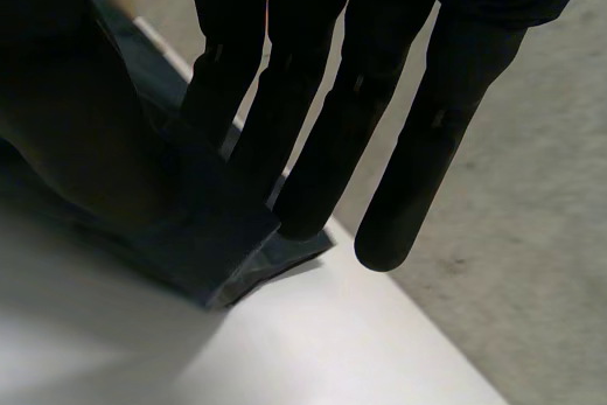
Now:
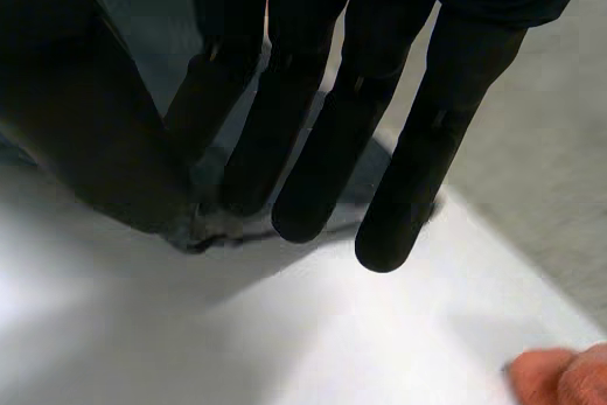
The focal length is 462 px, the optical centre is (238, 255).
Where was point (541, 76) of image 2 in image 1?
[537, 229]
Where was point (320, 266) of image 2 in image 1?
out of view
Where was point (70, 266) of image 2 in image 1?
out of view
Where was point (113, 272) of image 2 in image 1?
out of view
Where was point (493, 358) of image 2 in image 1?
out of view
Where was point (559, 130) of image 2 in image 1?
[558, 285]
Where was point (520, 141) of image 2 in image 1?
[517, 292]
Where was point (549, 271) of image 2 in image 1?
out of view
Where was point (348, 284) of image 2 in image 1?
out of view
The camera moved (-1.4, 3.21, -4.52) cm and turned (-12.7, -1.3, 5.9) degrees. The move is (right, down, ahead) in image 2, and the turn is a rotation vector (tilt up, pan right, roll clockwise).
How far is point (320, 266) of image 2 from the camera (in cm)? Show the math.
Match in image 1: out of view, so can't triangulate
Depth by eye ≈ 30.6 cm
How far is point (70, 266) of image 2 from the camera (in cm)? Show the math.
Match in image 1: out of view, so can't triangulate
Depth by eye ≈ 20.2 cm
